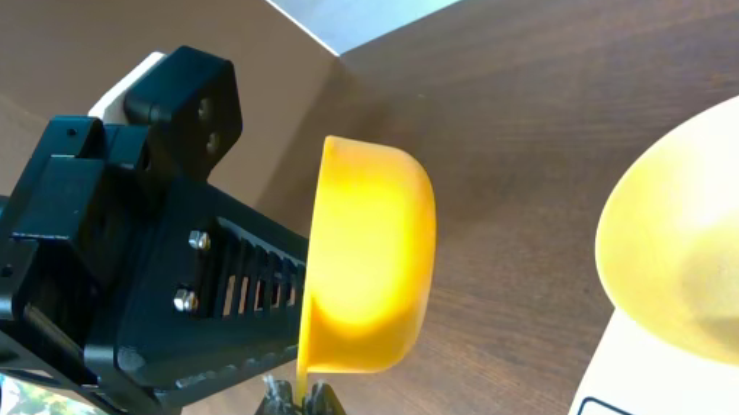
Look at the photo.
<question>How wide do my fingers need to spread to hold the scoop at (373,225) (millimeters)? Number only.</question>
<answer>29</answer>
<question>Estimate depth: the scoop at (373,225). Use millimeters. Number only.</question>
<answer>104</answer>
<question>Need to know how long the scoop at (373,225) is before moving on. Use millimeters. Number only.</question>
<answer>55</answer>
